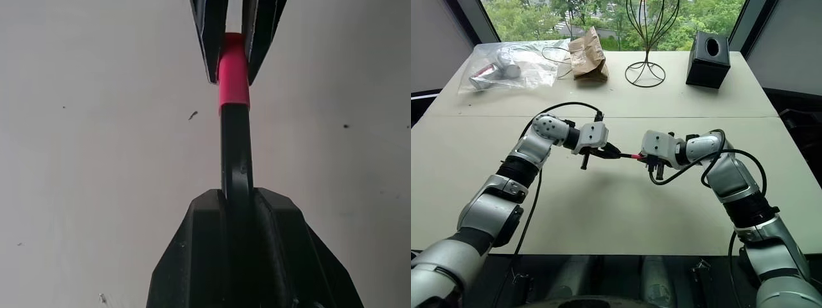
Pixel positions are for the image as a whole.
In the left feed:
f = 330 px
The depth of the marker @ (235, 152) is 9 cm.
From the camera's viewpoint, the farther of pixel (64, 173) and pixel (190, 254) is pixel (64, 173).
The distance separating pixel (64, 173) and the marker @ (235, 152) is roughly 11 cm.
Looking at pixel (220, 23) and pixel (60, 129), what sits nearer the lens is pixel (220, 23).
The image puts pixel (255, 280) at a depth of 7 cm.
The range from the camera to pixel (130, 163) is 17 cm.
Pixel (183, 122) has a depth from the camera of 17 cm.
